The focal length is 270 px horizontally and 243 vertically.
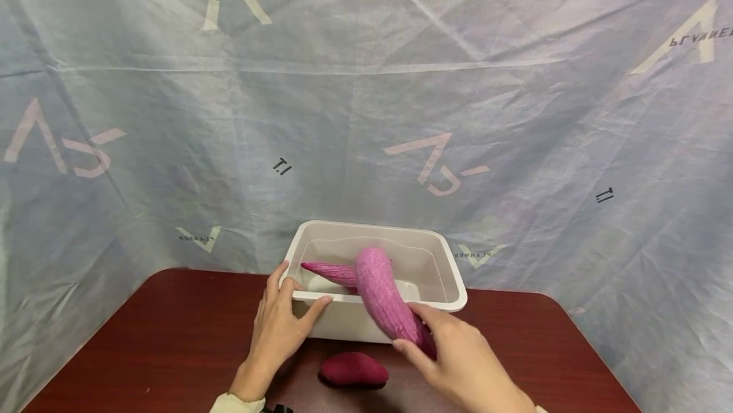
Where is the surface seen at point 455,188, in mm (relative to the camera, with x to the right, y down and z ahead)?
(174, -38, 525)

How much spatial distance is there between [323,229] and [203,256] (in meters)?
0.292

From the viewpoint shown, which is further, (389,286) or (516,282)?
(516,282)

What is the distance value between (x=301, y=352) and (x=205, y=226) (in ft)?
1.120

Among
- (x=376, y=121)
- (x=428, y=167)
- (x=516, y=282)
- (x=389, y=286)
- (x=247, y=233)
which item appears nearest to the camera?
(x=389, y=286)

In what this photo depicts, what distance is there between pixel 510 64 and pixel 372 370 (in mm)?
570

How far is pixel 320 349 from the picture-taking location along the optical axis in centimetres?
51.9

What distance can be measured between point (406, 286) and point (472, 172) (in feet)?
1.161

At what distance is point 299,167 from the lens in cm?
52.0

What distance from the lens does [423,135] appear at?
1.487 feet

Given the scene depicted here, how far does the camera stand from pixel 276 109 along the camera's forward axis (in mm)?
447

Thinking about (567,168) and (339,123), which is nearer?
(339,123)

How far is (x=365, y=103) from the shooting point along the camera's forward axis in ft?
1.346

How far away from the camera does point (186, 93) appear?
0.404 metres

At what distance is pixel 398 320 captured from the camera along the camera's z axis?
33.0cm

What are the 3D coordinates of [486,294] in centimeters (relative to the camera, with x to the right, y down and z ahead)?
(32.0, 25.7, 71.6)

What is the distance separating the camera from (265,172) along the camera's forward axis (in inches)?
20.24

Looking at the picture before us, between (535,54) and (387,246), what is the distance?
1.542ft

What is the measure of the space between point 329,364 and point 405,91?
0.512 metres

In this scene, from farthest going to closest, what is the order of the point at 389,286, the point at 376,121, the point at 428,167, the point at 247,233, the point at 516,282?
the point at 516,282 → the point at 247,233 → the point at 428,167 → the point at 376,121 → the point at 389,286

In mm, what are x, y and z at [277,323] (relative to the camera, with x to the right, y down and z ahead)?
(-123, 183, 380)

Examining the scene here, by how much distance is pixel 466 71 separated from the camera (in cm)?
38.4

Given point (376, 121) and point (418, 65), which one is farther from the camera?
point (376, 121)
